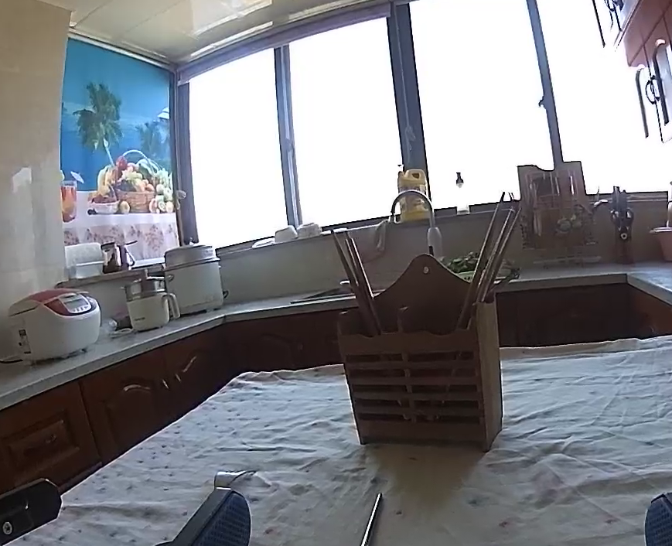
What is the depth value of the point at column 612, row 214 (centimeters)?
Depth: 157.5cm.
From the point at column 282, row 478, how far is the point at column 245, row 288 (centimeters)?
About 203.4cm.
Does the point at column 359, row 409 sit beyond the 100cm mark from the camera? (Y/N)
N
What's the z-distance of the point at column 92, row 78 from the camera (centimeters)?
About 204.6cm.
